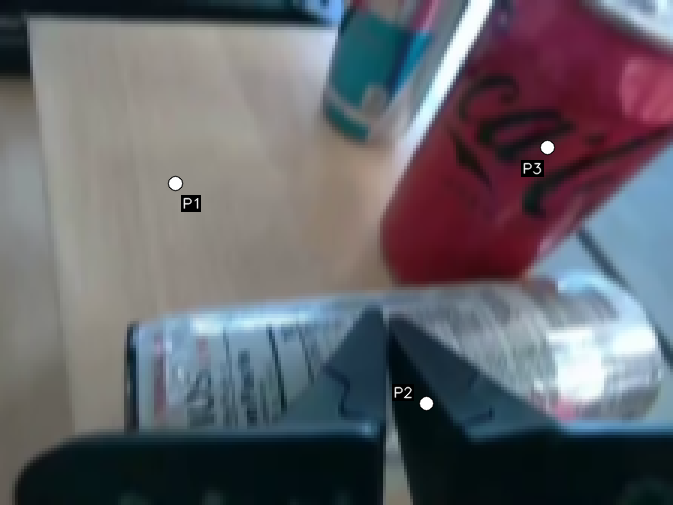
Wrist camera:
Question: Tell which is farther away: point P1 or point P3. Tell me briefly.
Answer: It would be point P1.

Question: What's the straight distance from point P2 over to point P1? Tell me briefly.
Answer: Somewhere around 16.1 centimetres.

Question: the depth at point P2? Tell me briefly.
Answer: Looks like 6.9 centimetres.

